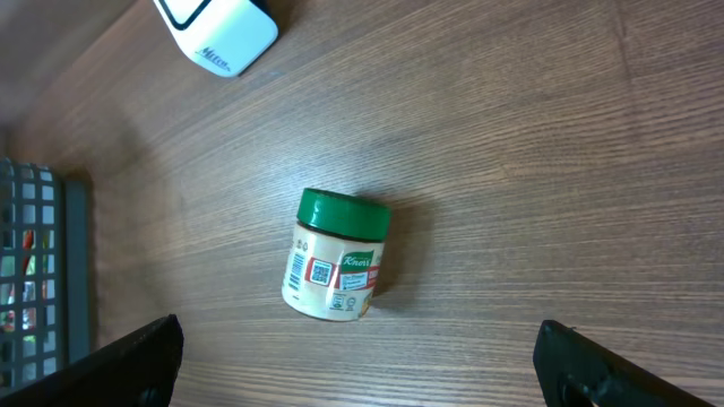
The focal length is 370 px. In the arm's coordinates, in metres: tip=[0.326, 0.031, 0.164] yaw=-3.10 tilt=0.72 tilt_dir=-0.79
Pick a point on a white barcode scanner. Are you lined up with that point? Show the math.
White barcode scanner: pixel (224, 32)
Where the gripper would land if lowered straight down: (494, 273)
Error right in the picture: about -0.228 m
Error up in the picture: about 0.215 m
Picture right, in the arm's axes = (cos(yaw), sin(yaw)) = (cos(-3.10), sin(-3.10)) = (-0.999, -0.042)
Picture up, in the arm's axes = (-sin(yaw), cos(yaw)) = (0.042, -0.999)
Move = error right * picture right + error up * picture up = -0.228 * (-0.999, -0.042) + 0.215 * (0.042, -0.999) = (0.237, -0.205) m
Target = tip + move = (0.326, 0.031) + (0.237, -0.205) = (0.563, -0.174) m
Distance to move = sqrt(0.237^2 + (-0.205)^2) = 0.313 m
Lined up (within 0.02 m)? 0.313 >= 0.02, so no
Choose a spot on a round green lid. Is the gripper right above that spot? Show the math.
Round green lid: pixel (341, 214)
Where the gripper would land if lowered straight down: (494, 273)
Error right in the picture: about -0.082 m
Error up in the picture: about 0.039 m
Picture right, in the arm's axes = (cos(yaw), sin(yaw)) = (cos(-3.10), sin(-3.10)) = (-0.999, -0.042)
Picture up, in the arm's axes = (-sin(yaw), cos(yaw)) = (0.042, -0.999)
Move = error right * picture right + error up * picture up = -0.082 * (-0.999, -0.042) + 0.039 * (0.042, -0.999) = (0.084, -0.036) m
Target = tip + move = (0.326, 0.031) + (0.084, -0.036) = (0.410, -0.005) m
Distance to move = sqrt(0.084^2 + (-0.036)^2) = 0.091 m
Lined up (within 0.02 m)? 0.091 >= 0.02, so no
